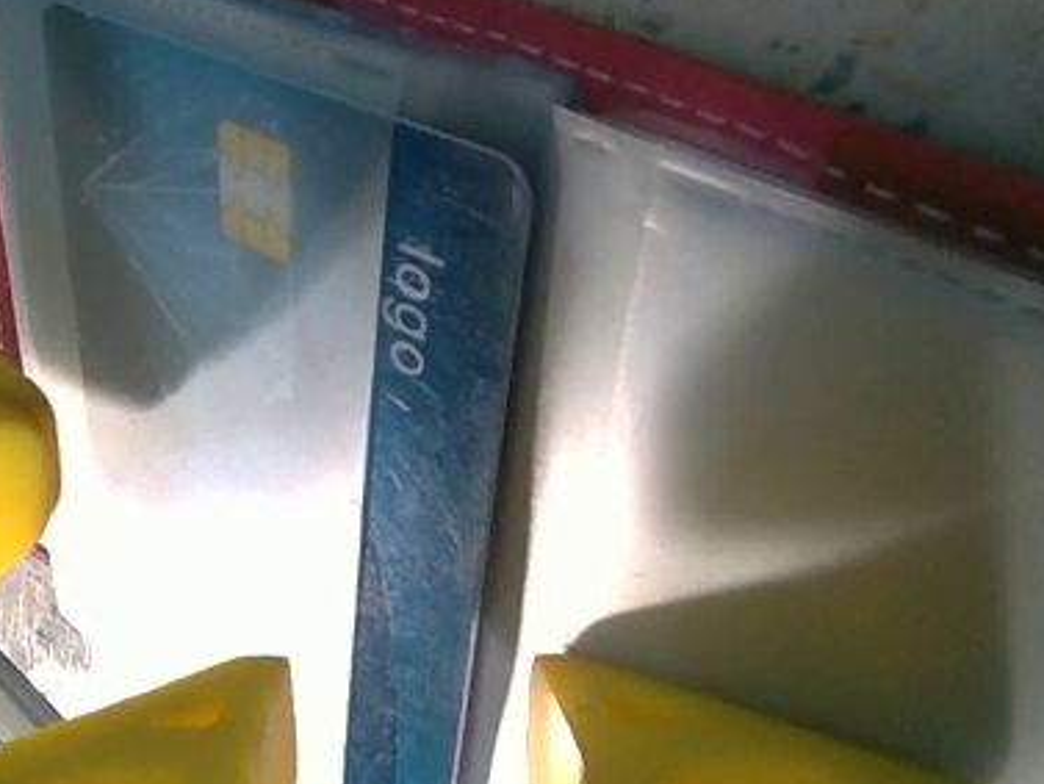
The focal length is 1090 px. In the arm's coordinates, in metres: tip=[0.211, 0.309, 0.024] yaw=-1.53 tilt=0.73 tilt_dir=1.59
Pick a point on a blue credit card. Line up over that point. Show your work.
Blue credit card: at (433, 464)
Spot straight below the gripper: (458, 668)
Gap right in the picture ≈ -0.003 m
Gap up in the picture ≈ 0.021 m
Picture right, in the arm's axes = (cos(yaw), sin(yaw)) = (cos(-1.53), sin(-1.53)) = (0.041, -0.999)
Picture up, in the arm's axes = (-sin(yaw), cos(yaw)) = (0.999, 0.041)
Move = gap right * picture right + gap up * picture up = -0.003 * (0.041, -0.999) + 0.021 * (0.999, 0.041) = (0.021, 0.004) m
New position = tip + move = (0.211, 0.309) + (0.021, 0.004) = (0.232, 0.313) m
Length of the move = sqrt(0.021^2 + 0.004^2) = 0.021 m
Already lined up (within 0.02 m)? 0.021 >= 0.02, so no
